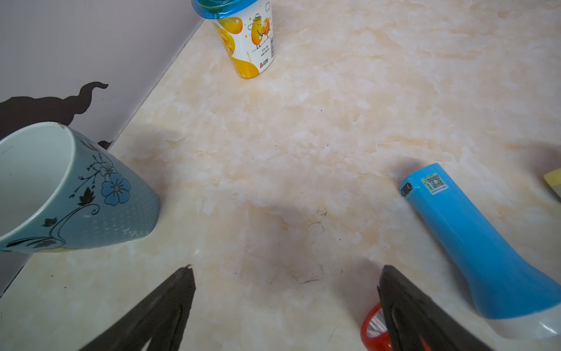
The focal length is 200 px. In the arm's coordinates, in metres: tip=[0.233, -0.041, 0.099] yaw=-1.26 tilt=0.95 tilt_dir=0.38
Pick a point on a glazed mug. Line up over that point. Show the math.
Glazed mug: at (76, 201)
Where the gripper would land: (292, 278)
Offset right in the picture ≈ -0.135 m
Offset up in the picture ≈ 0.042 m
Picture right, in the arm's axes = (cos(yaw), sin(yaw)) = (cos(-1.26), sin(-1.26)) = (0.306, -0.952)
Picture up, in the arm's axes = (-sin(yaw), cos(yaw)) = (0.952, 0.306)
Move = offset right * picture right + offset up * picture up = -0.135 * (0.306, -0.952) + 0.042 * (0.952, 0.306) = (-0.001, 0.141) m
New position = tip + move = (0.233, -0.041) + (-0.001, 0.141) = (0.232, 0.100) m
Distance to move = sqrt((-0.001)^2 + 0.141^2) = 0.141 m
Already lined up (within 0.02 m)? 0.141 >= 0.02, so no
